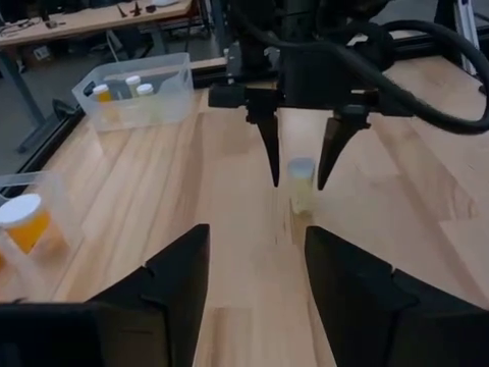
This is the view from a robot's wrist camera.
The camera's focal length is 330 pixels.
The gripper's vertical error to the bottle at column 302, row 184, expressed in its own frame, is 6 centimeters down.
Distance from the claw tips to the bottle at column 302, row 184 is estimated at 24 centimeters.
